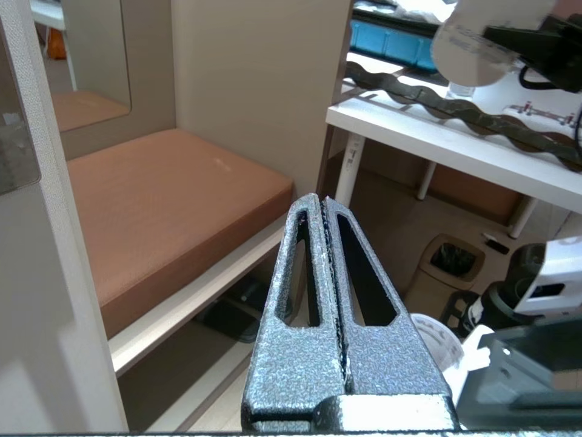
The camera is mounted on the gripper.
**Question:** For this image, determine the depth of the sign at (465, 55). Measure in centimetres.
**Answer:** 41.8 cm

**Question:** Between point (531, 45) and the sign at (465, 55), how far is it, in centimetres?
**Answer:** 5.9 cm

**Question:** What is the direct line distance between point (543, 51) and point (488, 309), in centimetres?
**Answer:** 38.0 cm

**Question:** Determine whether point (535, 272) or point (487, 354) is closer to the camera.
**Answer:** Point (487, 354)

